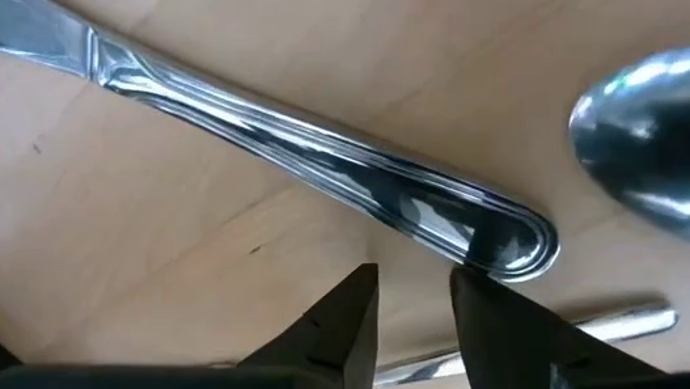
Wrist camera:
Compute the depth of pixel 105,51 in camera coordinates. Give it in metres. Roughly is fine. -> 0.11
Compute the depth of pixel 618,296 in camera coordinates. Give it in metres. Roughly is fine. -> 0.10
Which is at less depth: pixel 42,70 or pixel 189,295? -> pixel 42,70
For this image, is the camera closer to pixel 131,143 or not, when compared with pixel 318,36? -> No.
